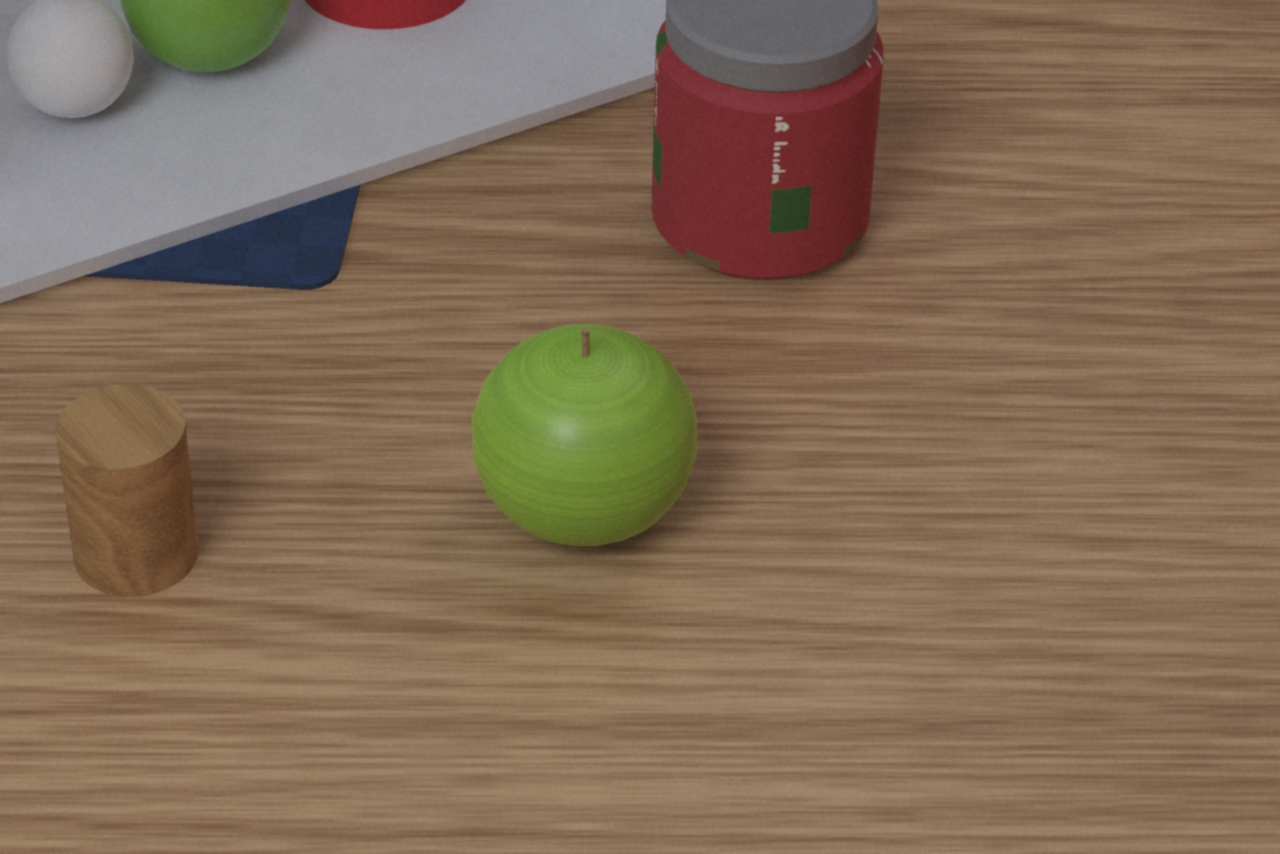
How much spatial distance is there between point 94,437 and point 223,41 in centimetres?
24.2

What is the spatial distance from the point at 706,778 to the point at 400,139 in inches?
12.71

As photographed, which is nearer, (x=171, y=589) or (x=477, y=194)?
(x=171, y=589)

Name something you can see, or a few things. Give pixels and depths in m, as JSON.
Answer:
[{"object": "jar", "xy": [765, 132], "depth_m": 1.035}]

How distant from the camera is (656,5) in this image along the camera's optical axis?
3.930ft

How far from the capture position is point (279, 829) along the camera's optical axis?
0.89 meters

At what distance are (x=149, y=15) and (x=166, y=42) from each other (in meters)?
0.01

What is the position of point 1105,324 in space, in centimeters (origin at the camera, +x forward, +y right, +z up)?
(107.0, 16.2, 3.6)

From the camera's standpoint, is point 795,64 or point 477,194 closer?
point 795,64

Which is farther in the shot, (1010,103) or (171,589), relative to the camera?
(1010,103)

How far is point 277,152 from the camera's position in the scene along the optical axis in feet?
3.68

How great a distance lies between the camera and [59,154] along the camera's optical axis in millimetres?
1117

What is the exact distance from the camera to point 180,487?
94.4 cm

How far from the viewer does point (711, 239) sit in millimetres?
1071

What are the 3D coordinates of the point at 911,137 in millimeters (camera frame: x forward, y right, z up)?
(1151, 102, 108)

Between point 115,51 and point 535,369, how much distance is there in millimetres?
256

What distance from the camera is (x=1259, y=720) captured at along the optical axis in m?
0.93

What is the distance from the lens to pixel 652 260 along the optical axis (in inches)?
42.99
